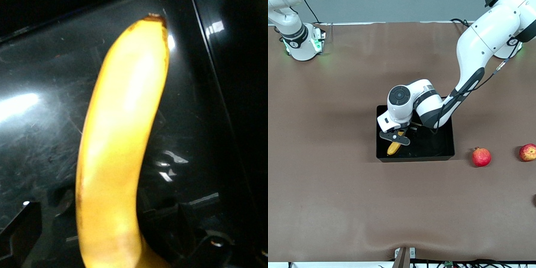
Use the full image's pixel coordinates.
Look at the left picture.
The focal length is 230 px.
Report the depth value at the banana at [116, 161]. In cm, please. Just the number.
11.9
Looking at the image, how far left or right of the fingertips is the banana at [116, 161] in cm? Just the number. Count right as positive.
0.7
